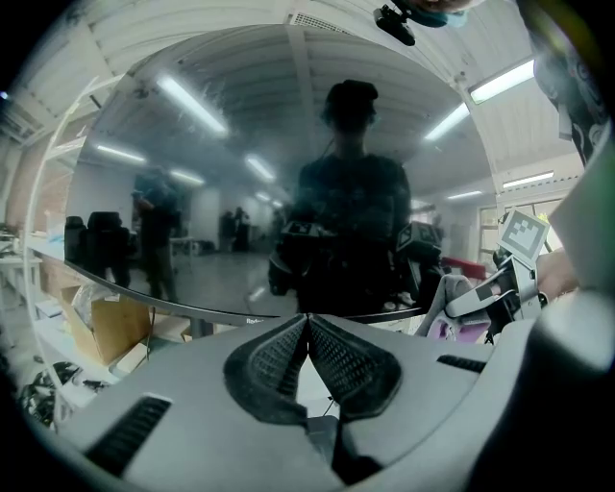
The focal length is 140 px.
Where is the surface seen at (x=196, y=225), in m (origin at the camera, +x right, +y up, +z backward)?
(-0.135, 0.021, -0.150)

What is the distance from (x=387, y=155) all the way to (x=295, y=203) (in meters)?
0.132

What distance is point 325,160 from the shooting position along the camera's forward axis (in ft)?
0.509

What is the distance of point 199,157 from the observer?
0.144m

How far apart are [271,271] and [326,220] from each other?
0.087m

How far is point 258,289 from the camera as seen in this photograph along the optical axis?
0.162m

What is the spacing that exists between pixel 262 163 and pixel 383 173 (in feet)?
0.478

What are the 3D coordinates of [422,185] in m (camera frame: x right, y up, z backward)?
(0.157, 0.079, -0.163)

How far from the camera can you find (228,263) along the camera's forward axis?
157mm

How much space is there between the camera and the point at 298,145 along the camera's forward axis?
0.494ft

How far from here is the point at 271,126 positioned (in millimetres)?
145

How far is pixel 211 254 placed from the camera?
0.155 m

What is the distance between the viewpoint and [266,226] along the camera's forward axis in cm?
15.8

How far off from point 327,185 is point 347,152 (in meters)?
0.048
